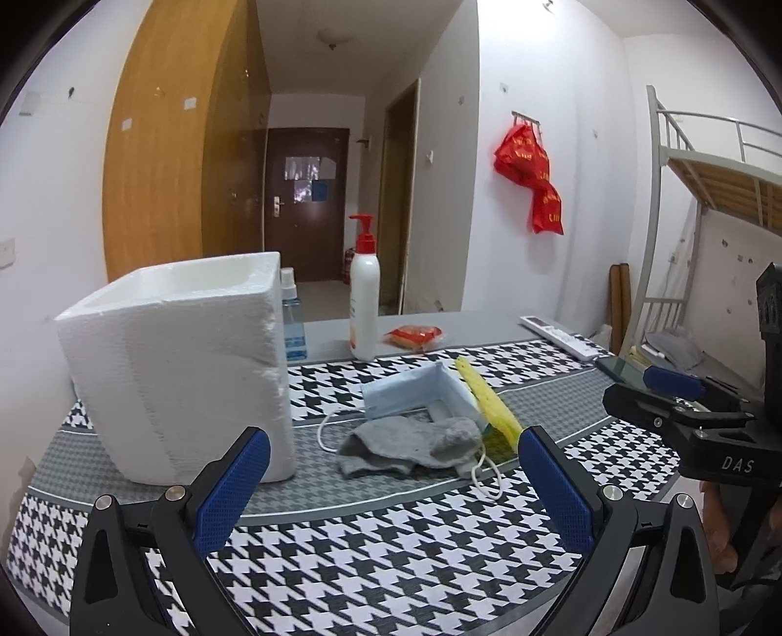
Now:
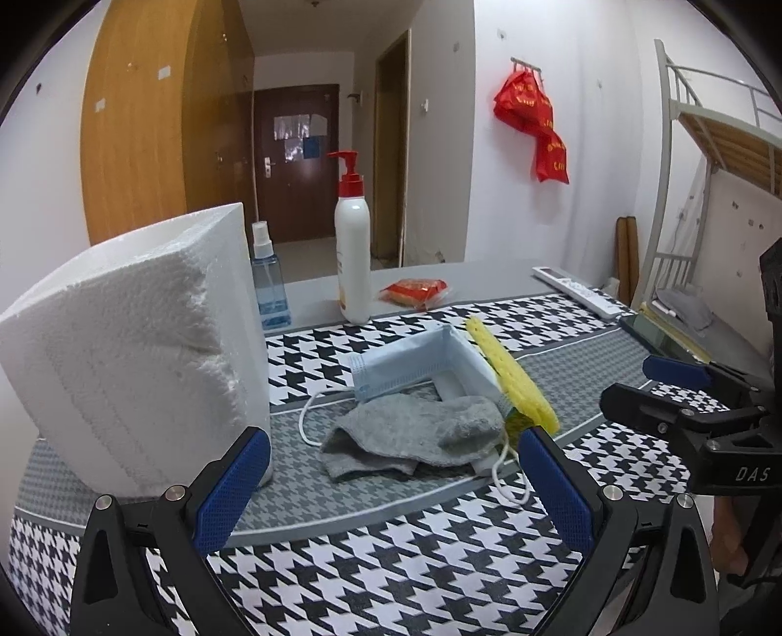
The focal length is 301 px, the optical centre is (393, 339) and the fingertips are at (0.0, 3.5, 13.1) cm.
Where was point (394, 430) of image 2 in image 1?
[395, 439]
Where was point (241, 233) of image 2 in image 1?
[279, 278]
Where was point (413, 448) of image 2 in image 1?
[410, 453]
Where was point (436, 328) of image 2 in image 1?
[431, 364]
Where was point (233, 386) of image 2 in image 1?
[281, 392]
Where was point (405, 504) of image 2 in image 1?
[403, 496]
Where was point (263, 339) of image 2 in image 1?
[286, 367]
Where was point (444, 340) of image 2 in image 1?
[436, 374]
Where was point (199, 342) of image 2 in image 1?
[264, 356]
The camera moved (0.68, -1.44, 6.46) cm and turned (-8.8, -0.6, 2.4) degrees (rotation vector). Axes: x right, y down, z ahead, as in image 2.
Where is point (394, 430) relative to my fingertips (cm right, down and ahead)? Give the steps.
Match in image 1: (395, 439)
Lens distortion: small
Without the rotation = (395, 439) rotated by (8.8, 0.6, -2.4) degrees = (401, 390)
Disparity in y = 390 - 430 = -40 px
Pixels from centre = 390 - 339 = 51 px
Depth = (focal length * move down - pixels from centre * move ahead) / disparity = (301 * (-1.44) - 51 * 6.46) / (-40) = (-433.44 - 329.46) / (-40) = -762.9 / (-40) = 19.1 cm
Right of the camera = (x - centre x) * depth / focal length = (394 - 393) * 19.1 / 301 = 0.1 cm
Down from the camera = (y - centre y) * depth / focal length = (430 - 339) * 19.1 / 301 = 5.8 cm
From the fingertips = (right, down, depth) - fingertips = (0.1, 5.8, 19.1) - (0.0, 3.5, 13.1) = (0.1, 2.3, 6.0) cm
If I closed now, would that point be between the fingertips? no
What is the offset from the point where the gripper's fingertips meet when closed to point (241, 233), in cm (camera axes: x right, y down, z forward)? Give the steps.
Match in image 1: (279, 278)
Lens distortion: too large to triangulate
Estimated depth: about 21.1 cm
Right of the camera: about -12.4 cm
Down from the camera: about -8.6 cm
From the fingertips = (right, down, depth) - fingertips = (-12.4, -8.6, 21.1) - (0.0, 3.5, 13.1) = (-12.4, -12.1, 8.0) cm
If I closed now, would that point be between the fingertips? no
